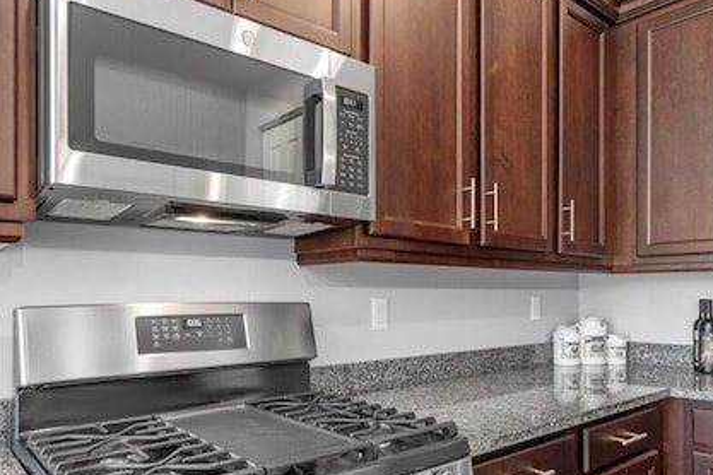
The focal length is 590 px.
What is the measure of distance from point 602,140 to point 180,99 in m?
1.85

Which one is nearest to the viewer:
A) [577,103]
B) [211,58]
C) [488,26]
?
[211,58]

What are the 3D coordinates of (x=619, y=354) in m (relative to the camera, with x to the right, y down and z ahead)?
(1.16, 0.52, 2.58)

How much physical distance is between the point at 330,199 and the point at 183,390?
612 mm

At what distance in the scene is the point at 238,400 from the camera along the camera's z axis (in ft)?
5.05

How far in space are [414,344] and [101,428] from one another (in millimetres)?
1158

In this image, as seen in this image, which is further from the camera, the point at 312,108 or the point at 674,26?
the point at 674,26

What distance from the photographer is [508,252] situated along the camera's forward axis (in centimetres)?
201

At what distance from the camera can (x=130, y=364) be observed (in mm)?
1357

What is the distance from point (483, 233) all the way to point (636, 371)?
116 centimetres

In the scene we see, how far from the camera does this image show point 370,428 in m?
1.29

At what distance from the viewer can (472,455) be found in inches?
52.0

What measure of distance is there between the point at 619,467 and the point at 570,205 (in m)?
0.95

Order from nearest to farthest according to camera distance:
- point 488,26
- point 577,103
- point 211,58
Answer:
point 211,58, point 488,26, point 577,103

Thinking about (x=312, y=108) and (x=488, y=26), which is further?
(x=488, y=26)

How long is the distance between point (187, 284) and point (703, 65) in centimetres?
208

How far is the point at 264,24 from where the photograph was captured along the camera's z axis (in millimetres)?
1393

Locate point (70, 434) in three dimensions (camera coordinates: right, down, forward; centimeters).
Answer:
(-61, 42, 120)

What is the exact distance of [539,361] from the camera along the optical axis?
8.65 ft

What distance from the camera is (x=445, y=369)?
2199mm

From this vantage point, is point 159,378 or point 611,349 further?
point 611,349

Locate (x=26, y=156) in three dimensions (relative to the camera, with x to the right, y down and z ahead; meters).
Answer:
(-0.60, -0.15, 1.07)

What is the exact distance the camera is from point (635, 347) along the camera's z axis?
2.73 metres
